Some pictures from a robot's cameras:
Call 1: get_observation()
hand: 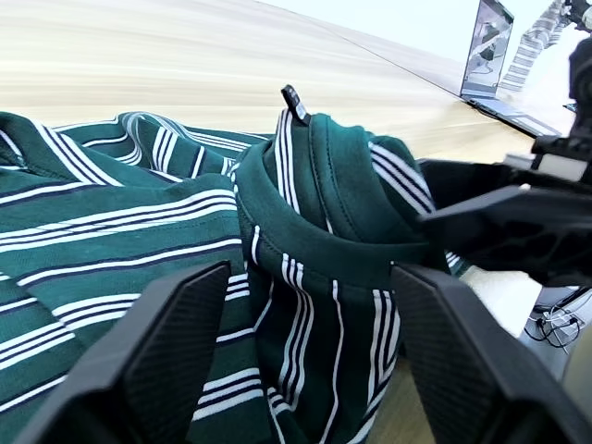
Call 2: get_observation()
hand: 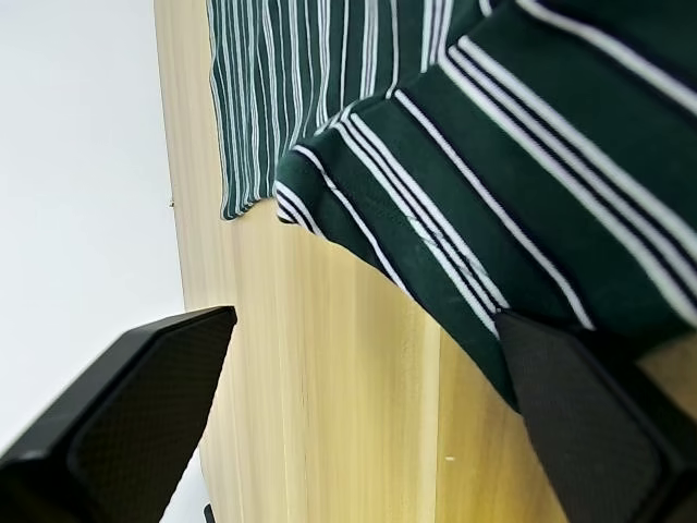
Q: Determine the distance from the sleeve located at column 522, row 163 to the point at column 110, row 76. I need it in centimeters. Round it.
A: 84
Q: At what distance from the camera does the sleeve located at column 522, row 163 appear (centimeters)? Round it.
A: 9
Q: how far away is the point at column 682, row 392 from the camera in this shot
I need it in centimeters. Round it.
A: 7
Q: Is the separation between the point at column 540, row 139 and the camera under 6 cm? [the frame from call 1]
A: no
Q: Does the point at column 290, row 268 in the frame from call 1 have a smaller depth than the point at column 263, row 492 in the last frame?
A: yes
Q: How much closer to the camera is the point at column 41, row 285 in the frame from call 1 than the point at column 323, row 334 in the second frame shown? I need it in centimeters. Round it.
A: 9
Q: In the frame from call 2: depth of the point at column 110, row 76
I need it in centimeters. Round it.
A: 64
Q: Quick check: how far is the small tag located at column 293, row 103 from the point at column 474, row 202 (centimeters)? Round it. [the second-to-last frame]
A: 9
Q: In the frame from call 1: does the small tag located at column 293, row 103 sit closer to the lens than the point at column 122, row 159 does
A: yes
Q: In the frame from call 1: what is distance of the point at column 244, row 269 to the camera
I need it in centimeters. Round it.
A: 12
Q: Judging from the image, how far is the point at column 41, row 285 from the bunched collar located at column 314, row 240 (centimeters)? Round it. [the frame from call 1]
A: 10
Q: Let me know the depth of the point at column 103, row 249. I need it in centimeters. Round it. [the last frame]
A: 67
